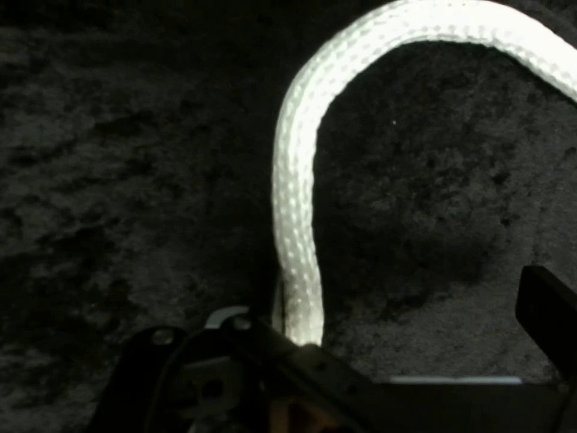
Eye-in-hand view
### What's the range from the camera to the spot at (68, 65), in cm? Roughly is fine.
14 centimetres.

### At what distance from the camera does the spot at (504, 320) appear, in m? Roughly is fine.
0.18 metres.

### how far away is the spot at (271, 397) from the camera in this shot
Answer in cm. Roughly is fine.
9 centimetres.

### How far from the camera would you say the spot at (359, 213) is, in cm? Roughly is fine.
16 centimetres.

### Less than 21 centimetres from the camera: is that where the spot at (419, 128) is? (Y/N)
Y.

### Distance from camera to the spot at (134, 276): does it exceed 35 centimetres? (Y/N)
N.

